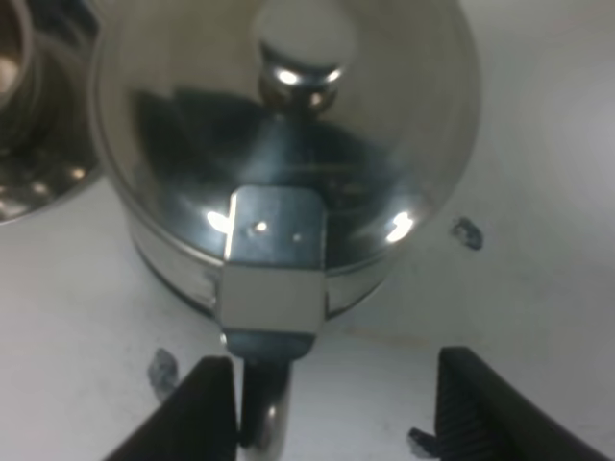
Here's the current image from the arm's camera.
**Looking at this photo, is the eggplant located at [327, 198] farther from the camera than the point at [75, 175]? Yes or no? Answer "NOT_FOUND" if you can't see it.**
NOT_FOUND

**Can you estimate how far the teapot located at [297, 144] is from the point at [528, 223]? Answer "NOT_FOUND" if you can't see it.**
13.0 cm

